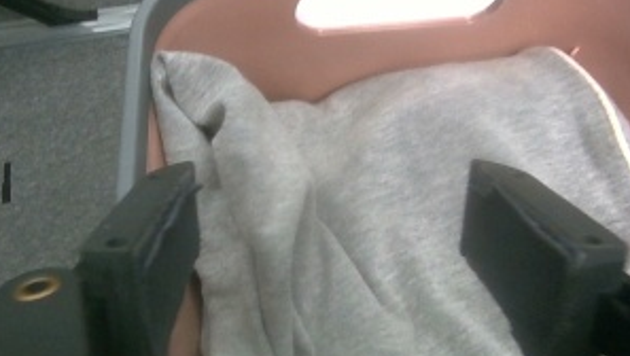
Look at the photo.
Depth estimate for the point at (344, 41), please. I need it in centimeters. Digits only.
19

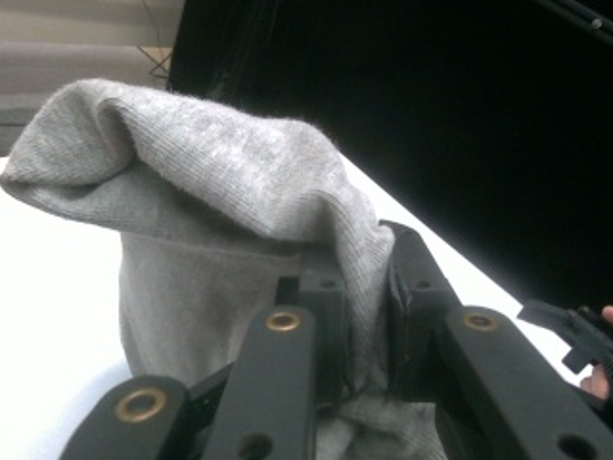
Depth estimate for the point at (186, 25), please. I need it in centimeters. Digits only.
139

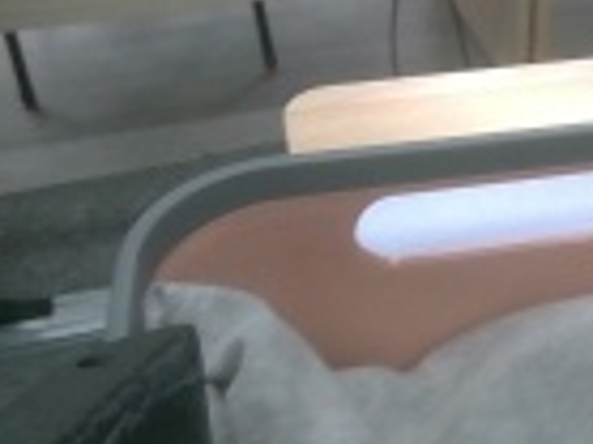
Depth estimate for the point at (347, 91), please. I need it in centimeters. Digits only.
49

